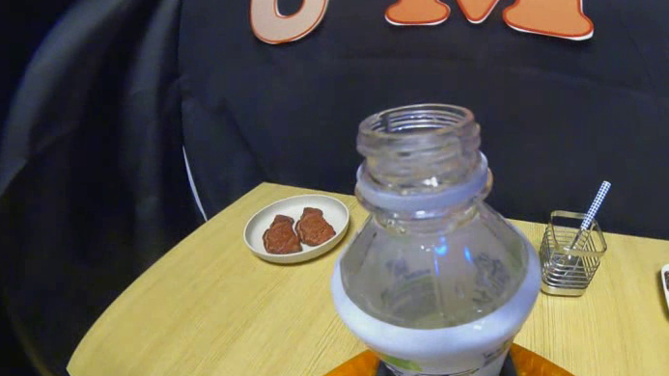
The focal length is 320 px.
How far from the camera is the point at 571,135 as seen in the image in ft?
1.360

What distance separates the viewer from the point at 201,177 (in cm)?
113.3

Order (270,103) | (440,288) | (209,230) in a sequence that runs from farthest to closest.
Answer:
1. (270,103)
2. (209,230)
3. (440,288)

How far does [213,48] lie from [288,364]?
3.101ft

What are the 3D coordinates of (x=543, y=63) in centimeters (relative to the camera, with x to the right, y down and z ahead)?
(31.0, -24.7, 39.2)

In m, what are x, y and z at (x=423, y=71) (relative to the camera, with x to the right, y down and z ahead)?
(0.143, -0.245, 0.526)

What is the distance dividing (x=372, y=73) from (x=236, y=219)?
1.430ft

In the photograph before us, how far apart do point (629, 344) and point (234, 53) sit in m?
1.092

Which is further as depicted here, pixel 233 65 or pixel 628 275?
pixel 233 65

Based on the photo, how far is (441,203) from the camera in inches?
2.56

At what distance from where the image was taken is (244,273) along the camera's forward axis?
1.630 feet

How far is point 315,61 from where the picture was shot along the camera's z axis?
2.150ft

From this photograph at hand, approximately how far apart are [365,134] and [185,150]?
47.01 inches

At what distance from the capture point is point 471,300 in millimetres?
66

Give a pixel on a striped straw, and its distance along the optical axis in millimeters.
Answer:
(596, 205), 323 millimeters

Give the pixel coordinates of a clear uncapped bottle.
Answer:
(434,263)

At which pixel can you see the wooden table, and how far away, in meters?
[210, 339], 0.371 meters

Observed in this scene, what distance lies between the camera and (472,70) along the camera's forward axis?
0.472m

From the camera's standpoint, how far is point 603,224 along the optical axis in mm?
432

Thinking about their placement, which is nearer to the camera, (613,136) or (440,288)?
(440,288)
